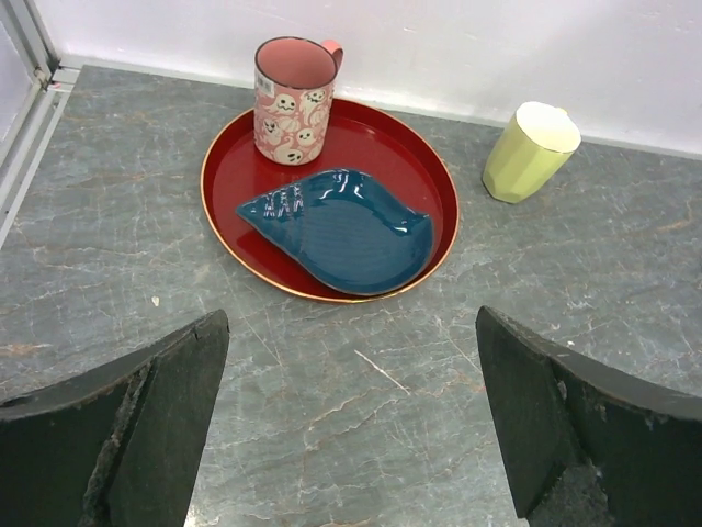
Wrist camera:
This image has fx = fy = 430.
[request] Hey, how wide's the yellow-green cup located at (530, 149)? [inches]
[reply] Around 3.1 inches.
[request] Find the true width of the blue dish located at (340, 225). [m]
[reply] Around 0.173 metres.
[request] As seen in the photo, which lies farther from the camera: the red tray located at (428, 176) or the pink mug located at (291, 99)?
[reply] The red tray.
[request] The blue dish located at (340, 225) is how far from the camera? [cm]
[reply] Around 48.6 centimetres.
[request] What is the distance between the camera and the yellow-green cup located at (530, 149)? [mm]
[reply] Around 492 millimetres.
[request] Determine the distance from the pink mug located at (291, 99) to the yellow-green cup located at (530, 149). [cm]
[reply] Around 27.4 centimetres.
